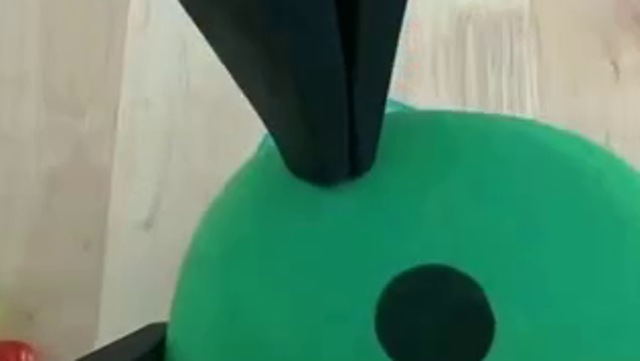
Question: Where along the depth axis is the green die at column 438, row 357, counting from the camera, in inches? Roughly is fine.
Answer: 3

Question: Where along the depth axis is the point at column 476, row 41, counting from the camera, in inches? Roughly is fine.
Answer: 10

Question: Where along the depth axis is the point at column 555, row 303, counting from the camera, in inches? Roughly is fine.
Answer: 3

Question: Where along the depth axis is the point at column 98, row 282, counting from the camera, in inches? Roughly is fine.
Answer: 8

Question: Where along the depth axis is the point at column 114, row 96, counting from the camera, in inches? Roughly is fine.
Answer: 9

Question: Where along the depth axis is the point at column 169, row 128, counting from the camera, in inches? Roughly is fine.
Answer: 9

